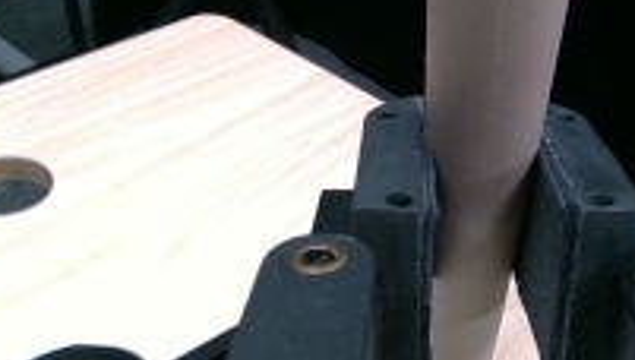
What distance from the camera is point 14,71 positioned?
1530 millimetres

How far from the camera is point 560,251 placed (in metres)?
0.08

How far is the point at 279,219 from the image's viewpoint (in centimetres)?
42.5

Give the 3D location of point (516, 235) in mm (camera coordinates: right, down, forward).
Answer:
(29, 8, 98)

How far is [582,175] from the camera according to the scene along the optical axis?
0.277 feet

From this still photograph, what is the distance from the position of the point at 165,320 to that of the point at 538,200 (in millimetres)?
296

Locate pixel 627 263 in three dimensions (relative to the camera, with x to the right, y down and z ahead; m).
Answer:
(0.037, 0.010, 0.078)

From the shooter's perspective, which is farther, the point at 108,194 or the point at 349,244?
the point at 108,194

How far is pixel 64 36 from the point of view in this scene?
5.621 feet

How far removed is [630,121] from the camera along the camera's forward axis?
1.14 m

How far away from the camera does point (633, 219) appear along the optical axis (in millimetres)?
76

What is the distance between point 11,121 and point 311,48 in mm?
1137

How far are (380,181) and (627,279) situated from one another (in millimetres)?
32

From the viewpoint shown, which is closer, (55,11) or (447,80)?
(447,80)

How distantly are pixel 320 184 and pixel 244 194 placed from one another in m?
0.05

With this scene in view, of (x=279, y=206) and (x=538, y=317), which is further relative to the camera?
(x=279, y=206)

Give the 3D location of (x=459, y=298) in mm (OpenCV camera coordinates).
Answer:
(22, 18, 105)

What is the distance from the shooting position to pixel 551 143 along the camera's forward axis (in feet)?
0.31

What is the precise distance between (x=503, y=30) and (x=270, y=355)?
43 millimetres

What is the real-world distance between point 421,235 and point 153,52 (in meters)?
0.50

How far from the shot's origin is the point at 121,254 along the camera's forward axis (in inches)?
15.35

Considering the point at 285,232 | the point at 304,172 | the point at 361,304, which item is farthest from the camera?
the point at 304,172

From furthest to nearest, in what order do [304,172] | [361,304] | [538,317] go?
[304,172] → [538,317] → [361,304]
